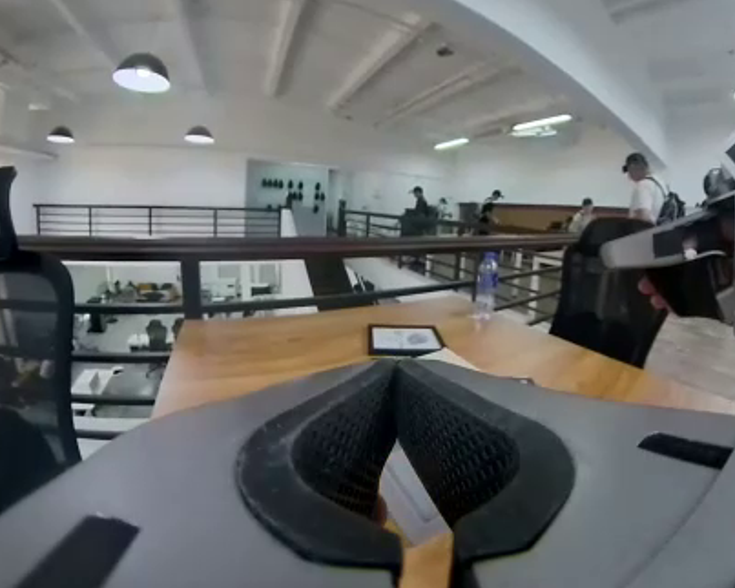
In this image, the depth of the spot at 183,406 is roughly 1.5 feet.
From the lens, the spot at 473,2 is about 2.7 feet away.
Between the spot at 562,190 and the spot at 300,145, the one lying at greater depth is the spot at 300,145.
From where the picture was taken, the spot at 146,115 is about 13.0 feet away.
The range from the camera to the spot at 577,6 is 3.8 feet.
The camera sees the spot at 591,28 at a depth of 4.2 feet.
